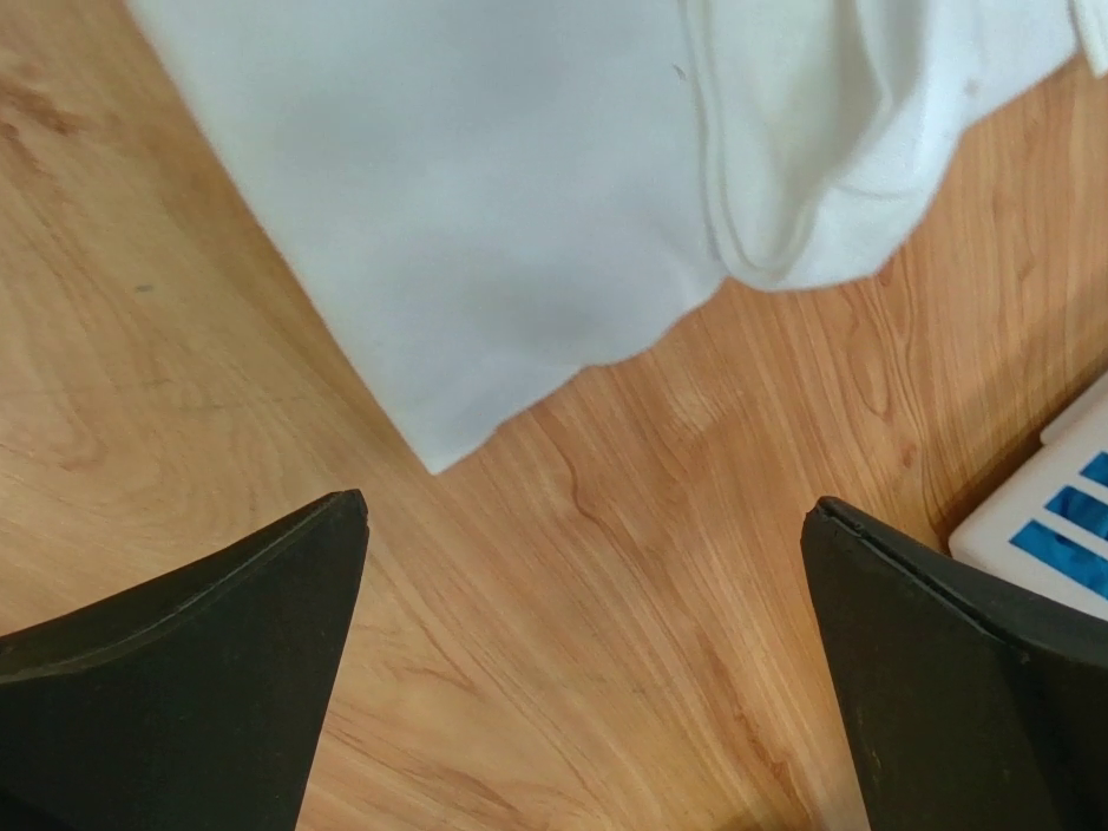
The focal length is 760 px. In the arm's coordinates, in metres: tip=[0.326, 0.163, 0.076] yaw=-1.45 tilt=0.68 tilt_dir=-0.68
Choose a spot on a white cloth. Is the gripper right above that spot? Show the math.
White cloth: at (518, 163)
Where the gripper would land: (487, 424)
Offset right in the picture ≈ 0.005 m
Offset up in the picture ≈ 0.063 m
Picture right, in the arm's axes = (cos(yaw), sin(yaw)) = (cos(-1.45), sin(-1.45)) = (0.121, -0.993)
Picture up, in the arm's axes = (-sin(yaw), cos(yaw)) = (0.993, 0.121)
Move = offset right × picture right + offset up × picture up = 0.005 × (0.121, -0.993) + 0.063 × (0.993, 0.121) = (0.063, 0.003) m
Goal = tip + move = (0.326, 0.163) + (0.063, 0.003) = (0.389, 0.166) m
Length of the move = √(0.063² + 0.003²) = 0.063 m
Lined up (within 0.02 m)? 0.063 ≥ 0.02, so no
